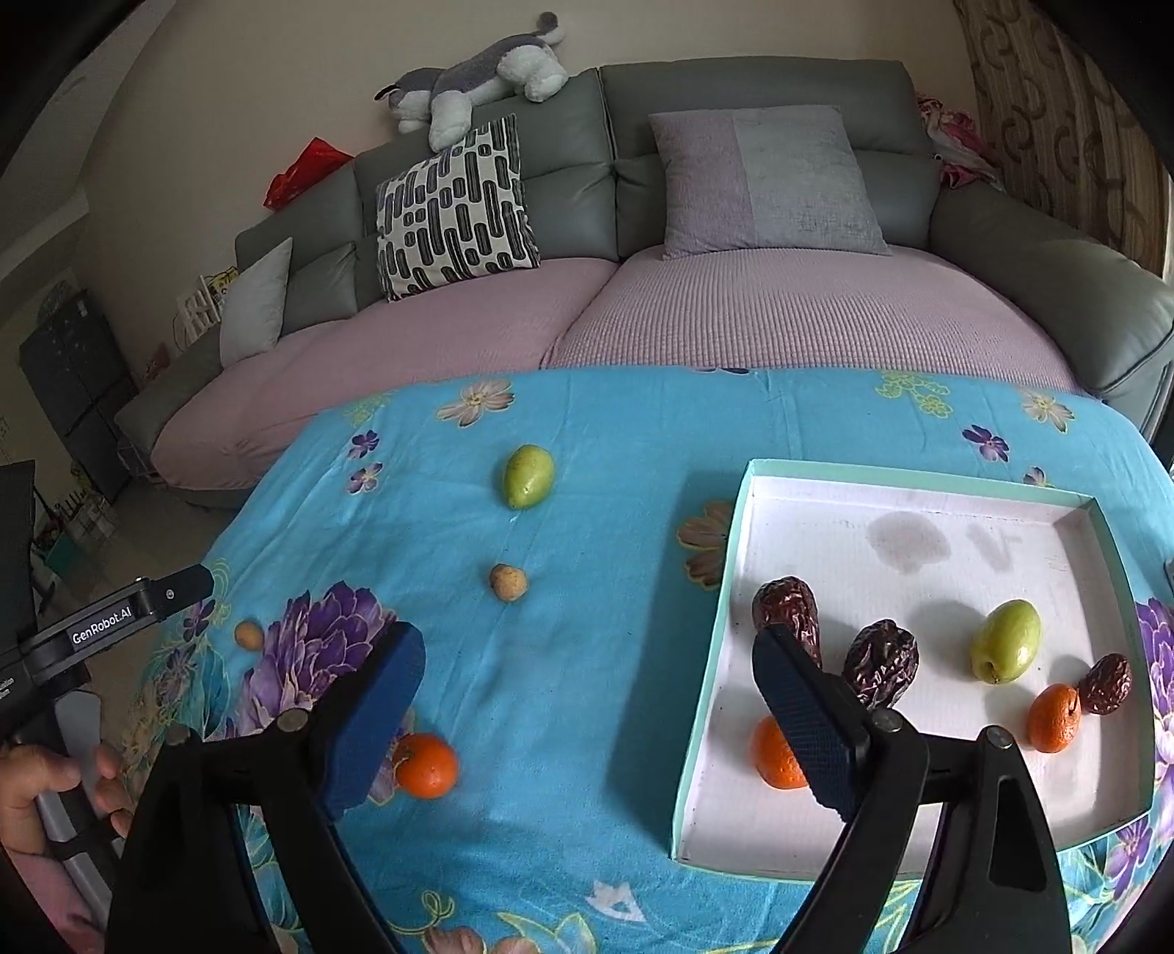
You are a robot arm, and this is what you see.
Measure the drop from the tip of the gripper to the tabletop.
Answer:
10.1 cm
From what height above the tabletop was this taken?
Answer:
21.6 cm
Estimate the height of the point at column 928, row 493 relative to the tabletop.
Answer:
1.7 cm
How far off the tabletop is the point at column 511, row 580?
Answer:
1.6 cm
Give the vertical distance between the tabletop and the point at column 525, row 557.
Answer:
0.0 cm
